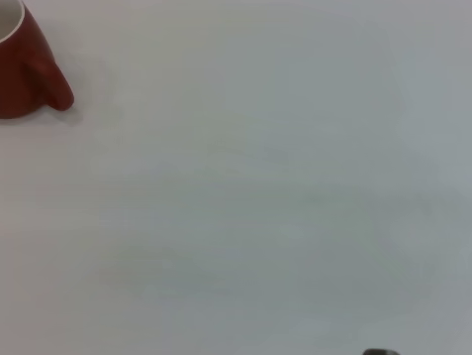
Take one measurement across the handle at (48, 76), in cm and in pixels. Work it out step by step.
Actual size ≈ 5.7 cm
Edge pixels: (36, 54), (66, 109)
Size in pixels = √((66 - 36)² + (109 - 54)²) = 63 px
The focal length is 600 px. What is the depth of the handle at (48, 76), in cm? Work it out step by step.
Distance from the camera = focal length · actual size / size in pixels = 600 · 5.7 / 63 = 54.3 cm
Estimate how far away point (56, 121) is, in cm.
57.5
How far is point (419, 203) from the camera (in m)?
0.545
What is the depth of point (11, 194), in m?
0.534
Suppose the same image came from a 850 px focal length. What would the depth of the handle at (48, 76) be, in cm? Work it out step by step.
Distance from the camera = focal length · actual size / size in pixels = 850 · 5.7 / 63 = 76.9 cm
